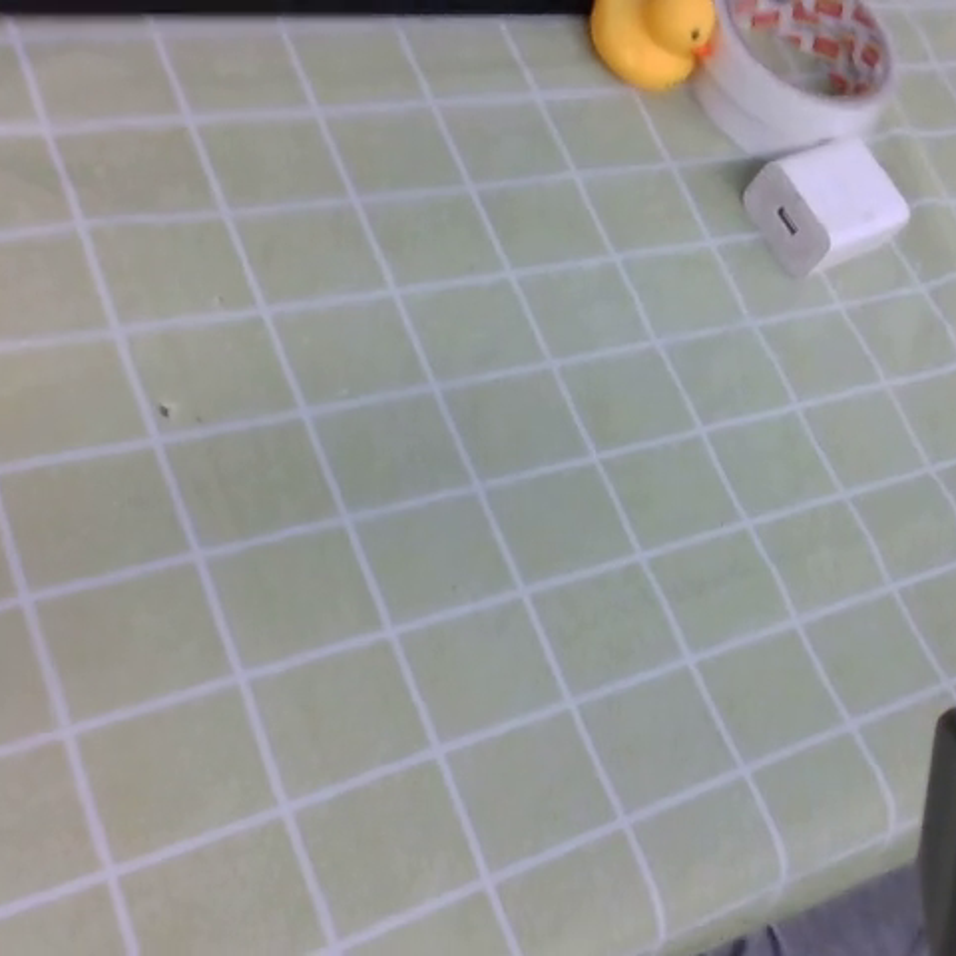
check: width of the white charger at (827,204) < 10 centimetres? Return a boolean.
True
